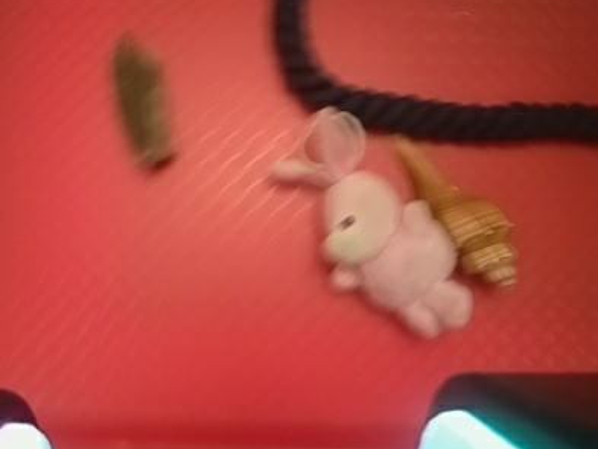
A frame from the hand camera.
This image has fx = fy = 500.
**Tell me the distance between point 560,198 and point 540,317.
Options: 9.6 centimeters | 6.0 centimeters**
6.0 centimeters

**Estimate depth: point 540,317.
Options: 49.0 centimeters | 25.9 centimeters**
25.9 centimeters

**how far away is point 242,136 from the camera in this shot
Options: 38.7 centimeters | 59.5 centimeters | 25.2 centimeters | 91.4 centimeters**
25.2 centimeters

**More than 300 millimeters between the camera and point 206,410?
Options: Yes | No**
No

